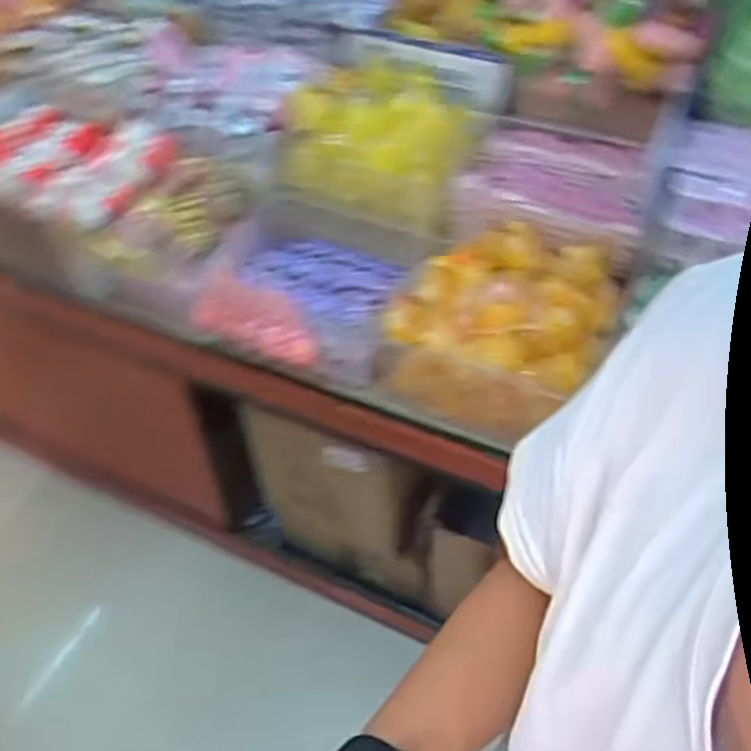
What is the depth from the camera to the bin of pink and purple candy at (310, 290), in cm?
119.2
